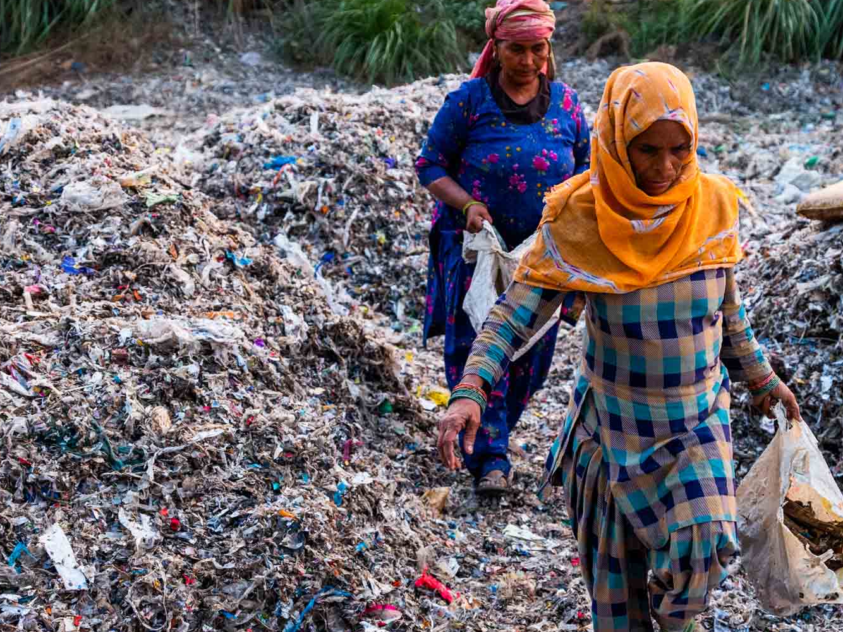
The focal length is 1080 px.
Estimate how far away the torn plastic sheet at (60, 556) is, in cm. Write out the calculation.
Endpoints: (51, 525), (83, 589)
Actual size ≈ 18.6 cm
Size in the image = √((83 - 51)² + (589 - 525)²) = 72 px
Depth = focal length · actual size / size in the image = 1080 · 18.6 / 72 = 279.0 cm
